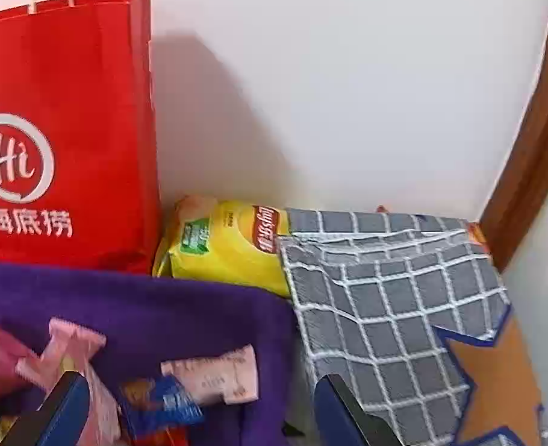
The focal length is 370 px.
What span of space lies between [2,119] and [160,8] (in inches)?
6.95

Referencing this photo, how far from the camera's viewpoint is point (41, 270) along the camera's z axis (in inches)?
11.82

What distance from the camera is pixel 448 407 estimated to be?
28.4cm

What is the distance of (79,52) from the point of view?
19.6 cm

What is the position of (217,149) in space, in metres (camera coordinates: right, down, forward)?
(-0.059, -0.080, 0.398)

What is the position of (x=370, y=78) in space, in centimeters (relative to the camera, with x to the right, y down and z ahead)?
(10.8, -15.6, 37.2)

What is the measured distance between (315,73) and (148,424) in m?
0.350

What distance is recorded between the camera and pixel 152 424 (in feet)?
0.707

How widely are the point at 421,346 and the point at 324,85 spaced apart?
0.902ft

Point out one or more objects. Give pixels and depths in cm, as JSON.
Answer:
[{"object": "purple cloth", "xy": [171, 311], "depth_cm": 32.3}, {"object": "blue packet", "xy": [159, 402], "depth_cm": 22.7}, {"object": "red paper bag", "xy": [38, 137], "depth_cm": 23.0}, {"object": "pink packet", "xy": [68, 348], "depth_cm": 25.4}, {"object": "pale pink sachet", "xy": [213, 369], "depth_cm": 27.6}, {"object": "grey checked cloth bag", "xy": [406, 305], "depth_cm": 35.4}]

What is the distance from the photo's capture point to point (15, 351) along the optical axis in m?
0.238

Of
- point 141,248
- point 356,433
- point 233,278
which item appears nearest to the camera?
point 356,433

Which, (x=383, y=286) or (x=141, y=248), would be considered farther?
(x=383, y=286)

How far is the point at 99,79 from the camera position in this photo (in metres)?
0.211

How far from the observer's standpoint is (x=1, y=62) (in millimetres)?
187

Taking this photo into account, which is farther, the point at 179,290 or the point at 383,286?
the point at 383,286

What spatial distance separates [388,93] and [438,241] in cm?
16.8

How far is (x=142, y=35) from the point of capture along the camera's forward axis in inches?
8.85
